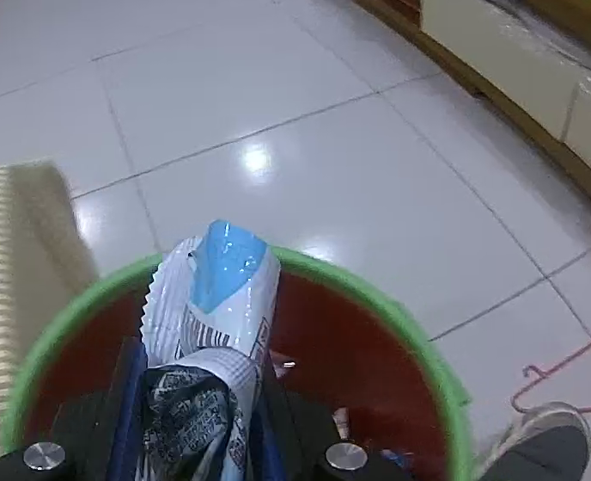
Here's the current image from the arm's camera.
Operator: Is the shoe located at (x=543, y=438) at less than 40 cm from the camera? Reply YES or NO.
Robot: NO
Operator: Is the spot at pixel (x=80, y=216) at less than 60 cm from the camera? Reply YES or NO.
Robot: NO
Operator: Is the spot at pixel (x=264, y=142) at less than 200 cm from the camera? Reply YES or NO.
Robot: YES
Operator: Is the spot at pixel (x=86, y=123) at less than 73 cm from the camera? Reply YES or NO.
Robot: NO
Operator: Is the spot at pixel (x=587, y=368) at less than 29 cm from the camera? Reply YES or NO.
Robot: NO
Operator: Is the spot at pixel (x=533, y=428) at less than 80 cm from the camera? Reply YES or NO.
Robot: YES
